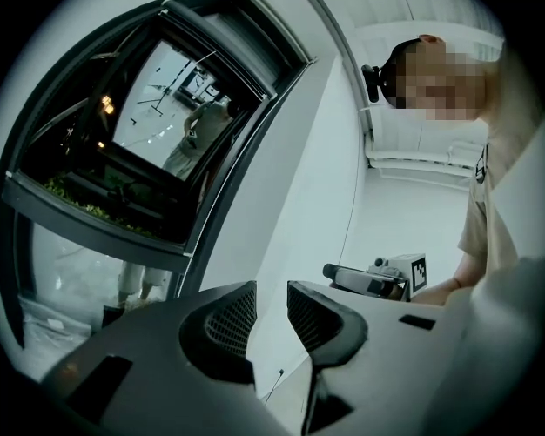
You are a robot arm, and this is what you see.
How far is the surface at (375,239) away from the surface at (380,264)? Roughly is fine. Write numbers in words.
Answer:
one hundred forty-eight centimetres
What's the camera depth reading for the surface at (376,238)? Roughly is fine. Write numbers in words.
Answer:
one hundred thirty-one centimetres
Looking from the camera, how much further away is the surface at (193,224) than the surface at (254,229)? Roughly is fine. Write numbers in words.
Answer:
eight centimetres
